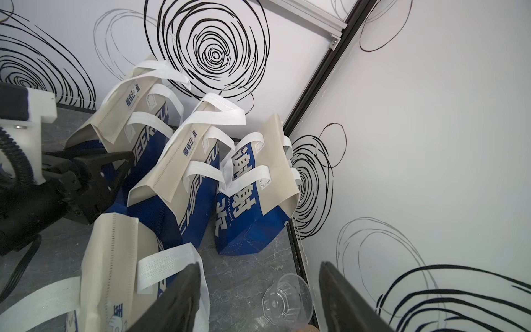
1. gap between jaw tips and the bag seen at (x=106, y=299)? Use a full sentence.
From the fingertips, the distance to the bag seen at (x=106, y=299) comes to 0.158 m.
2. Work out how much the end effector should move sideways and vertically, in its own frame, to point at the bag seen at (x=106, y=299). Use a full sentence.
To center the bag seen at (x=106, y=299) on the tool axis, the gripper moves 0.133 m to the left and 0.079 m down.
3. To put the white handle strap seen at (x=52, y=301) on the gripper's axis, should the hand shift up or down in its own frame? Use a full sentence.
In the tool frame, pointing straight at the white handle strap seen at (x=52, y=301) requires the gripper to move down.
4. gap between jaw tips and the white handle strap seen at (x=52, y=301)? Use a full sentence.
From the fingertips, the distance to the white handle strap seen at (x=52, y=301) comes to 0.190 m.
